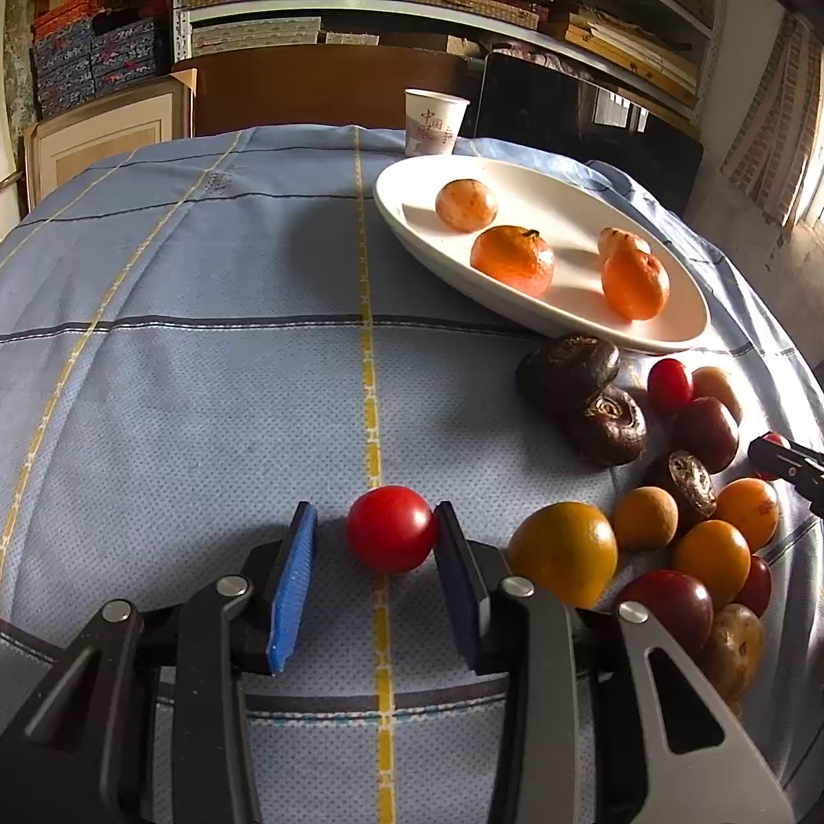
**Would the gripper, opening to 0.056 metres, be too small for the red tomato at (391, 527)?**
no

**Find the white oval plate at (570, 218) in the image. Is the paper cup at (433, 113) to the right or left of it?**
left

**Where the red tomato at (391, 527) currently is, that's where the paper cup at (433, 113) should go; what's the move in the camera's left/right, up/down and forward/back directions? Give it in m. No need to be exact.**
left: 0.06 metres, down: 0.35 metres, back: 0.21 metres

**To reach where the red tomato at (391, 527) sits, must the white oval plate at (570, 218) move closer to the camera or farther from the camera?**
closer

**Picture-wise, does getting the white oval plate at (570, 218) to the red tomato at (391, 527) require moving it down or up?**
down

